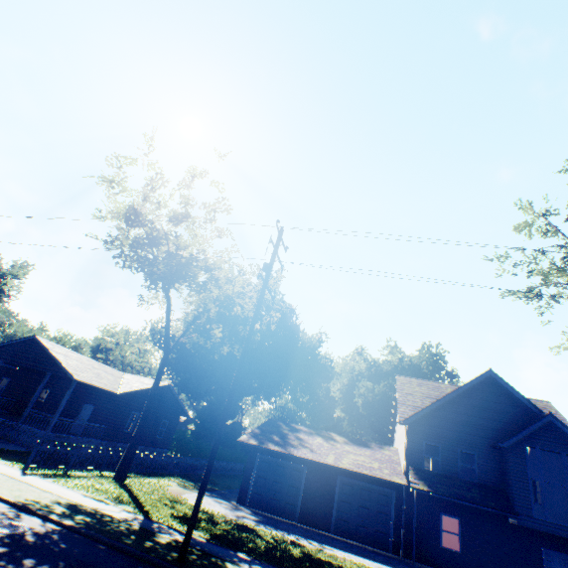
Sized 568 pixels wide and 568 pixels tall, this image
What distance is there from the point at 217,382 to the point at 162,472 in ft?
67.8

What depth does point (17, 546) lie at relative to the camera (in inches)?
315

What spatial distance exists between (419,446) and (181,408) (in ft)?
81.0

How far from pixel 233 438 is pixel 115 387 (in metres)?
28.2

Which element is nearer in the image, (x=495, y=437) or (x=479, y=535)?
(x=479, y=535)

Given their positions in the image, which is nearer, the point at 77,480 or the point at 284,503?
the point at 77,480

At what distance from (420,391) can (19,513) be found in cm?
2393

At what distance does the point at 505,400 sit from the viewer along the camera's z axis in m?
20.5

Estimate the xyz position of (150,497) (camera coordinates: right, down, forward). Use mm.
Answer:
(-6657, 10663, 16362)

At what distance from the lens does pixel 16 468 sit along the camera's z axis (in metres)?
14.8

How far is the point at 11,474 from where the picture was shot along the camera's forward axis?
1365 cm

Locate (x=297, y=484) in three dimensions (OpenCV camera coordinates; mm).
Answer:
(881, 12901, 20854)

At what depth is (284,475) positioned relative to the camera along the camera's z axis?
21.3 m

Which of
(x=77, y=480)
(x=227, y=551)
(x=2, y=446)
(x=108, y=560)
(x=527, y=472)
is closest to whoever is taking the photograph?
(x=108, y=560)

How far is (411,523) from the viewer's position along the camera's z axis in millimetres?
18601

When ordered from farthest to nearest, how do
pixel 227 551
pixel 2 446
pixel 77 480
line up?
pixel 2 446 → pixel 77 480 → pixel 227 551

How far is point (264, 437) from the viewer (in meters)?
22.9

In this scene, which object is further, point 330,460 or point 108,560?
point 330,460

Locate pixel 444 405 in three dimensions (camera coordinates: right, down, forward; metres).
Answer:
(10.66, 8.11, 21.17)

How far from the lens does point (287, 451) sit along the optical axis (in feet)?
68.4

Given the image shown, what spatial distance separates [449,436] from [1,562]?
21.4 meters

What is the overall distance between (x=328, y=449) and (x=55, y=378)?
24387mm

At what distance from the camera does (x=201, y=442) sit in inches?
1714
